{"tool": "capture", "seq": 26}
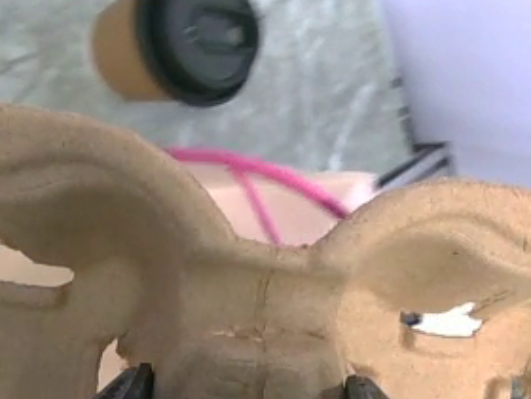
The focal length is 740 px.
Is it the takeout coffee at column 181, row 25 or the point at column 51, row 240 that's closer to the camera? The point at column 51, row 240
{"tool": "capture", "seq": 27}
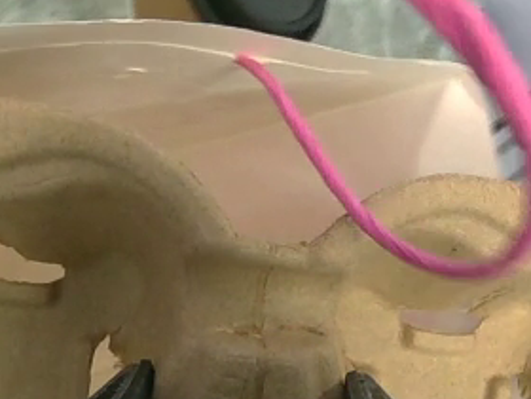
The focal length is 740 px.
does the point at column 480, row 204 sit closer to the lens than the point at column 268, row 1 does Yes
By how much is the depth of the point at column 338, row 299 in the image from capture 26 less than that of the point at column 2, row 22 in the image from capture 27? 265 mm
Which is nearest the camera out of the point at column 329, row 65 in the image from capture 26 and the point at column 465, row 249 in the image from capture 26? The point at column 465, row 249 in the image from capture 26
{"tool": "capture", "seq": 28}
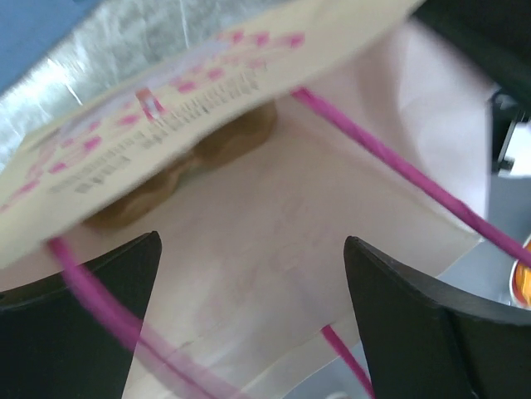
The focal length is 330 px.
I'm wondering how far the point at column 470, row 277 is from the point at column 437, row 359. Approx. 662 mm
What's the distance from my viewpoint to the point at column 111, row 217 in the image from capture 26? Approx. 142 mm
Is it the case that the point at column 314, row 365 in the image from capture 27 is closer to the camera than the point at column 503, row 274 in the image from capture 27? Yes
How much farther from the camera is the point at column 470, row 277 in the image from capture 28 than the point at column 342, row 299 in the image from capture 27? 471 mm
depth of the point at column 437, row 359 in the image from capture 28 Approx. 68 mm
